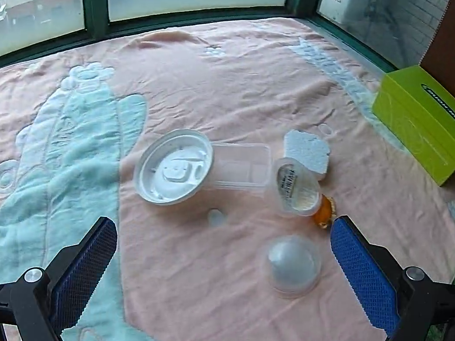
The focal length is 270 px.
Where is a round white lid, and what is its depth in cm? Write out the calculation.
Location: (172, 169)
Edge pixels: (154, 203), (193, 130)
Apparent size = √((193 − 154)² + (203 − 130)²) = 83 px
Actual size ≈ 9.4 cm
Depth = focal length × actual size / apparent size = 270 × 9.4 / 83 = 30.6 cm
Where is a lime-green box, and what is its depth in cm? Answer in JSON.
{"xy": [431, 124], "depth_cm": 33.7}
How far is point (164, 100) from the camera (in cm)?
40.1
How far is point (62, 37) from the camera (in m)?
0.49
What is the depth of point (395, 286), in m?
0.06
